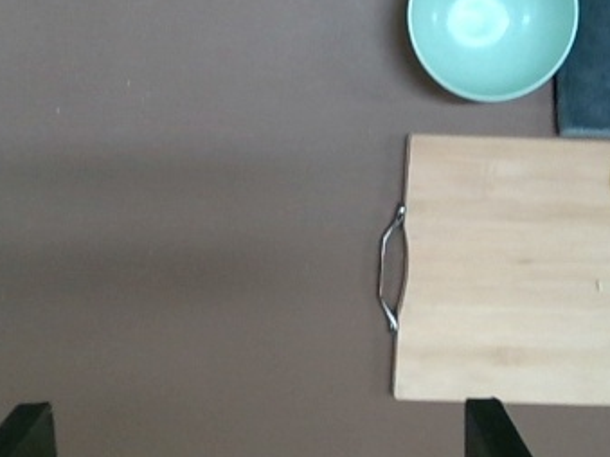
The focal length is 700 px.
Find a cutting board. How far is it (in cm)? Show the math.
Location: (538, 281)
Endpoints: (582, 403), (589, 140)
Size in the image = sqrt((589 - 582)^2 + (403 - 140)^2) = 263 px
Actual size ≈ 23.6 cm
Depth = focal length * actual size / size in the image = 700 * 23.6 / 263 = 62.8 cm
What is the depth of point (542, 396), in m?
0.619
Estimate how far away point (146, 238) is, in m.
0.604
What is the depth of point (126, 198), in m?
0.599
